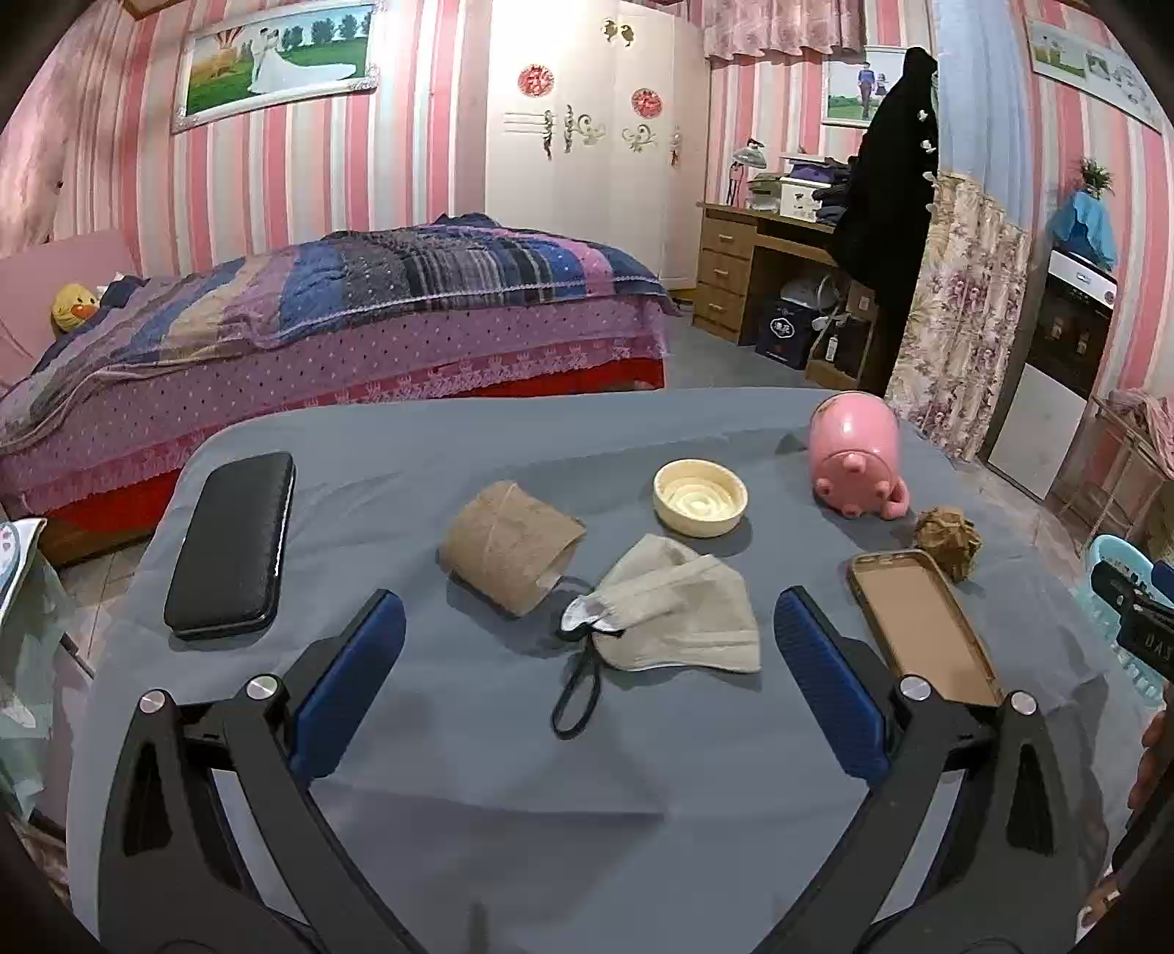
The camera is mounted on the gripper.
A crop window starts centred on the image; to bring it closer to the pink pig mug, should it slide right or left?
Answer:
right
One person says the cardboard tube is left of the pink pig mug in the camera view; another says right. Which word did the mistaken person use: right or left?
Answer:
right
